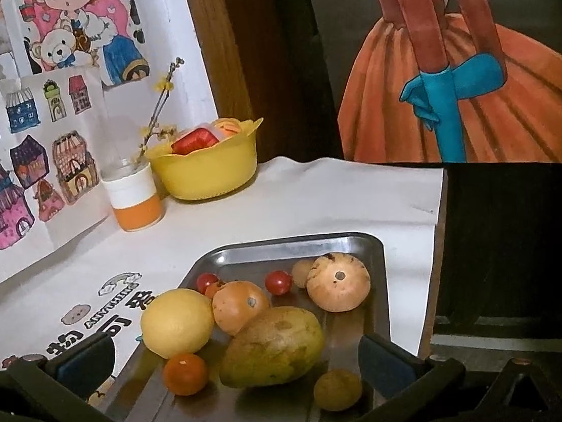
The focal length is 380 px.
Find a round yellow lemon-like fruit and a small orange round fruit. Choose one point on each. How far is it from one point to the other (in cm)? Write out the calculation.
Round yellow lemon-like fruit: pixel (177, 324), depth ≈ 28.3 cm
Small orange round fruit: pixel (185, 373), depth ≈ 25.9 cm
Offset across the image ≈ 3.2 cm
Depth offset = 28.3 - 25.9 = 2.4 cm
Total distance = √(offset across the image² + depth offset²) = √(3.2² + 2.4²) = 4.0 cm
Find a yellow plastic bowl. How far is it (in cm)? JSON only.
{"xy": [207, 174], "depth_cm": 58.5}
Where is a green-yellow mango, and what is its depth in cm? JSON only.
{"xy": [273, 347], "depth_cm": 22.9}
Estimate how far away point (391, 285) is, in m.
0.32
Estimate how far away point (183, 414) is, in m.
0.25
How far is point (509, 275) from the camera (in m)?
0.81
